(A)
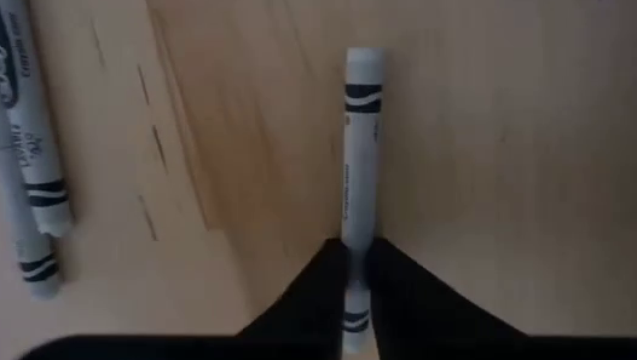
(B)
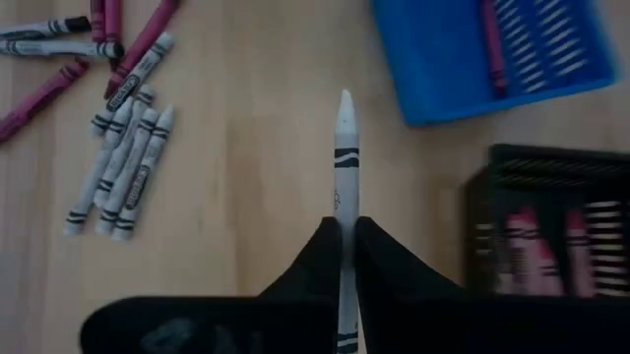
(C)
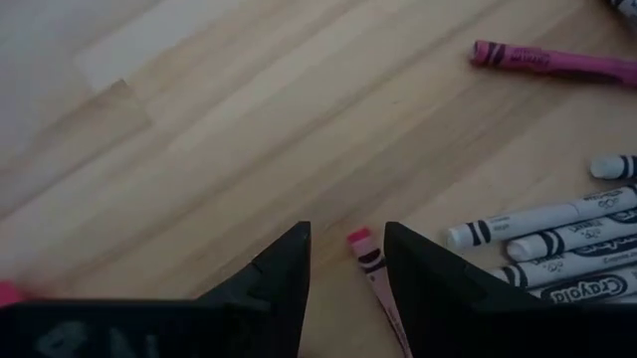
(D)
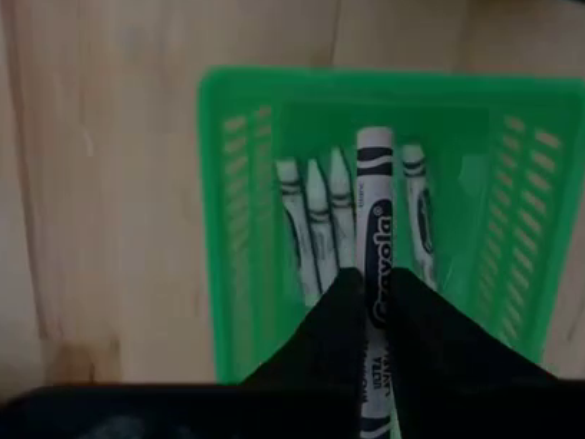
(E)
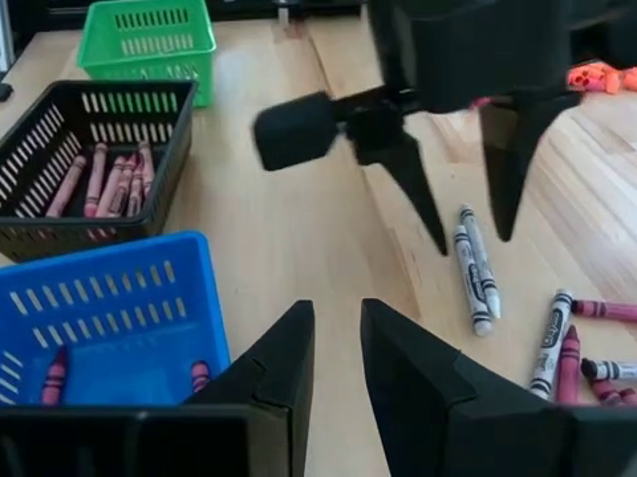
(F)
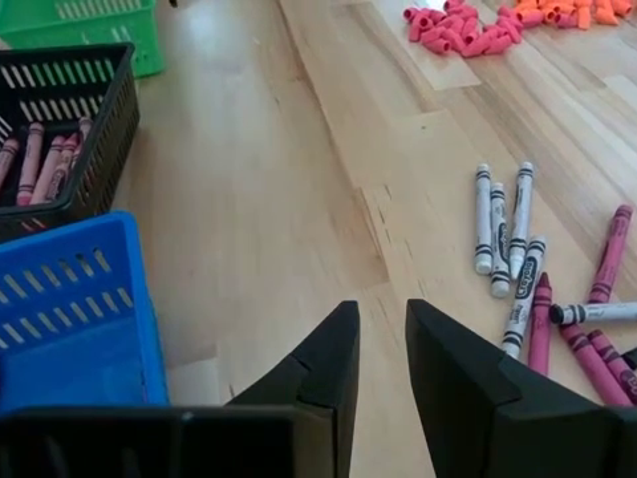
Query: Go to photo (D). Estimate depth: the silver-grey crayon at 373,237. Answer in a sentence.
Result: The silver-grey crayon at 373,237 sits about 0.099 m away.
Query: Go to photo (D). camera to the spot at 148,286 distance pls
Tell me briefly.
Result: Estimated at 0.237 m.
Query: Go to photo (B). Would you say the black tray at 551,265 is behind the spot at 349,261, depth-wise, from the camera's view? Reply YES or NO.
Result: YES.
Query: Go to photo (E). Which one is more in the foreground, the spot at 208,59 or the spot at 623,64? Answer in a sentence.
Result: The spot at 623,64 is closer to the camera.
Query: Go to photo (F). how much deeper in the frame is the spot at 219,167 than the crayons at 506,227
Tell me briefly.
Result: By about 0.052 m.
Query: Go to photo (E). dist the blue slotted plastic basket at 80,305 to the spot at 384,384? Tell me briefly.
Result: Around 0.176 m.
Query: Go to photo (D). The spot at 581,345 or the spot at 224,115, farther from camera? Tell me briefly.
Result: The spot at 581,345, I'd say.
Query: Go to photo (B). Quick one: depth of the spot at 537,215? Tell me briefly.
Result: Approximately 0.217 m.
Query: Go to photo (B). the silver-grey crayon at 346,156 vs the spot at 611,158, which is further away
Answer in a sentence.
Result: The farther one is the spot at 611,158.
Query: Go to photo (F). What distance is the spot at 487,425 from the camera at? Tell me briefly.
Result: Looks like 0.058 m.
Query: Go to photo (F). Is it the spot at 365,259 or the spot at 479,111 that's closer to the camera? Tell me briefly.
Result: Going with the spot at 365,259.
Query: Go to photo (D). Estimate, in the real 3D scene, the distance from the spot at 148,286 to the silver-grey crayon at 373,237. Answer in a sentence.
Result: My estimate is 0.166 m.
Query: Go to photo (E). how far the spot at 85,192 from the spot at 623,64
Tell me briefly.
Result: Close to 0.320 m.
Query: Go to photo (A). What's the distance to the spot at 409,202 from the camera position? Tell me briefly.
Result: About 0.104 m from the camera.
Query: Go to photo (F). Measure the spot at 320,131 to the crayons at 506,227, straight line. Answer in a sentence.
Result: They're about 0.146 m apart.
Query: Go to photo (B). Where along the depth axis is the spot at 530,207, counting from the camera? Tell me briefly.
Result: Around 0.217 m.
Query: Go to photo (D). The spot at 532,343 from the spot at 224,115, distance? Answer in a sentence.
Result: It comes to 0.127 m.
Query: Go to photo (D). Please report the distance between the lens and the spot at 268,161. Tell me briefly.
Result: Around 0.189 m.
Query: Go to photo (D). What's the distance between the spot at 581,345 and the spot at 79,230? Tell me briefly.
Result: Estimated: 0.247 m.
